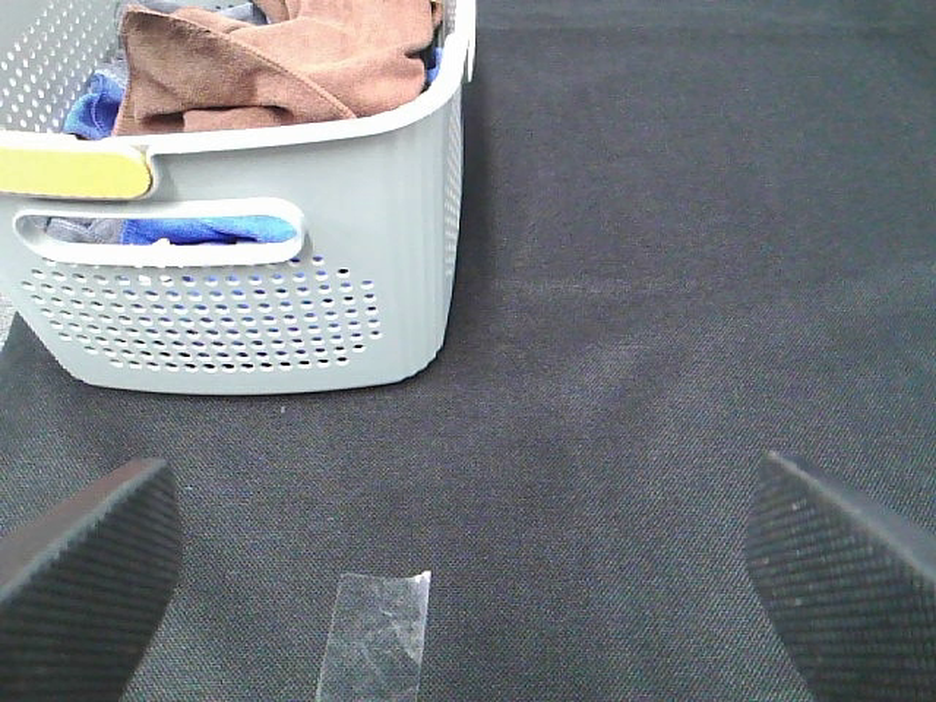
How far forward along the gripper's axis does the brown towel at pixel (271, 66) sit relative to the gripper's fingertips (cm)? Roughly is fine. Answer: 36 cm.
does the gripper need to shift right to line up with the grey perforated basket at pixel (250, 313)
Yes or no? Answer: no
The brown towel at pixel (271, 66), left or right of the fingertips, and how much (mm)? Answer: Looks like 110 mm to the left.
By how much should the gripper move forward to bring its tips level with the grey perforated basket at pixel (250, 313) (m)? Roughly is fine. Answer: 0.23 m forward.
